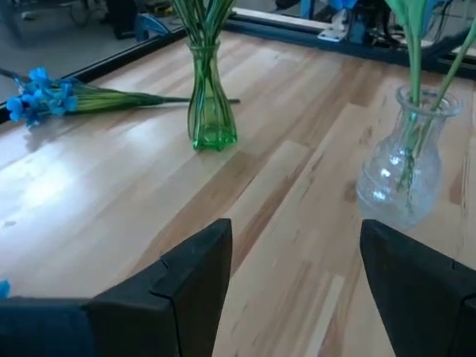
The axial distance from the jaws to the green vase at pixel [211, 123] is 0.311 m.
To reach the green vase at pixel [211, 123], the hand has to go left.
